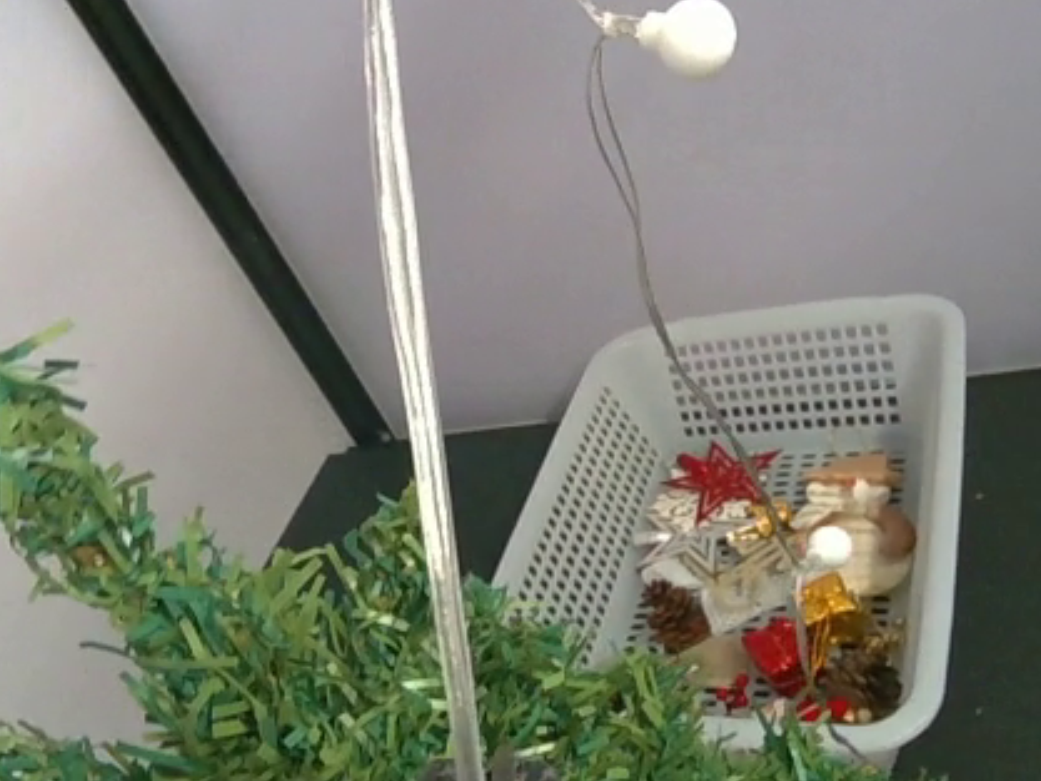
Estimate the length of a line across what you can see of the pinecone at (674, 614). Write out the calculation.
Actual span ≈ 4.7 cm
Opposite edges: (658, 582), (690, 647)
Span in pixels = √((690 − 658)² + (647 − 582)²) = 72 px
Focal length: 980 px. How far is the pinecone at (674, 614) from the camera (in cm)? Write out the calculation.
Distance = focal length × actual span ÷ span in pixels = 980 × 4.7 ÷ 72 = 64.0 cm
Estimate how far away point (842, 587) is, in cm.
59.6
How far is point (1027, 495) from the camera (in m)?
0.640
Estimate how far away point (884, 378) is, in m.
0.693
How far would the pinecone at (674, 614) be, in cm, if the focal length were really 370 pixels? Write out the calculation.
Distance = focal length × actual span ÷ span in pixels = 370 × 4.7 ÷ 72 = 24.2 cm
